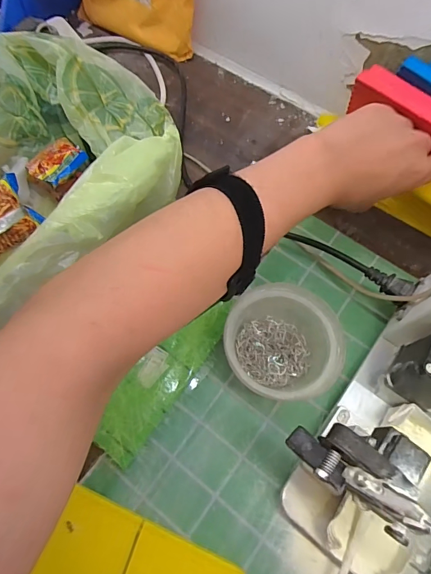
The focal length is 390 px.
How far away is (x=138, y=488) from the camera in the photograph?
32.8 centimetres

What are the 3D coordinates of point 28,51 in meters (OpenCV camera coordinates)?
(-0.180, -0.227, 0.349)

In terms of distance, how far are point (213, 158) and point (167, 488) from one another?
35.6 centimetres

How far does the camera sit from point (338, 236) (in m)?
0.44

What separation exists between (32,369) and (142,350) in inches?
2.43

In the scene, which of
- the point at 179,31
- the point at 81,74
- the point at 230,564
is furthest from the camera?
the point at 179,31

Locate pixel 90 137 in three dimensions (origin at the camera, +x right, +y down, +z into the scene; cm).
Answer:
(-11.9, -14.3, 35.1)

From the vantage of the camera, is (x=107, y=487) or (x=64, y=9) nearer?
(x=107, y=487)

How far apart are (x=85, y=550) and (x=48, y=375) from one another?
21.5 centimetres

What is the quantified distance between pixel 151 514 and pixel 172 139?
32.3cm

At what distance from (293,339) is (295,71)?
0.34 m

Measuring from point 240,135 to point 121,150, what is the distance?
0.20 meters

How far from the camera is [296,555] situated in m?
0.32

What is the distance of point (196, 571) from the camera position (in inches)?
11.84

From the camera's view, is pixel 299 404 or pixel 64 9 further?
pixel 64 9

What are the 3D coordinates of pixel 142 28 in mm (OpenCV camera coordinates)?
(-100, -353, 505)

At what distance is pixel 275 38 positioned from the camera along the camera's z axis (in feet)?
1.51

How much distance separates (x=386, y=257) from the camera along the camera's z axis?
43.0 cm

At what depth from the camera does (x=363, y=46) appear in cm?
41.0

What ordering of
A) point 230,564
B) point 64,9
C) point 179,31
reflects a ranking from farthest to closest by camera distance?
1. point 64,9
2. point 179,31
3. point 230,564

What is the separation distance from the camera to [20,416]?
150mm

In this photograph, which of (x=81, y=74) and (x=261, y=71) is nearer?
(x=81, y=74)

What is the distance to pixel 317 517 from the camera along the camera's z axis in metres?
0.32
